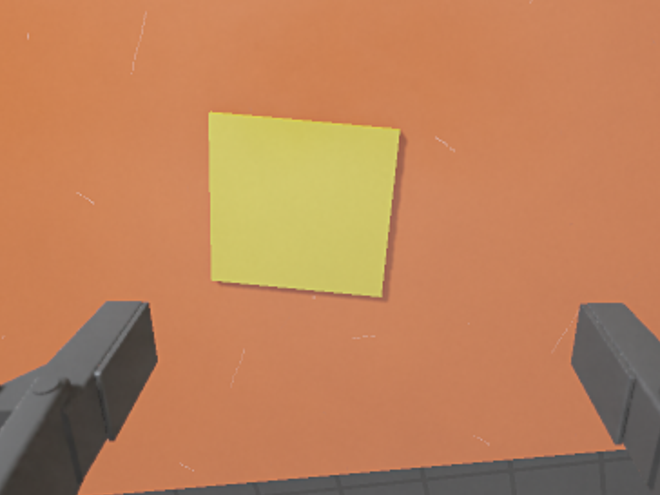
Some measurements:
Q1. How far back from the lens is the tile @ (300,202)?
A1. 23.9 centimeters

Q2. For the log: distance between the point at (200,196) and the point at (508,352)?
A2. 16.0 centimeters

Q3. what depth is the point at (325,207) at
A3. 23.9 centimeters

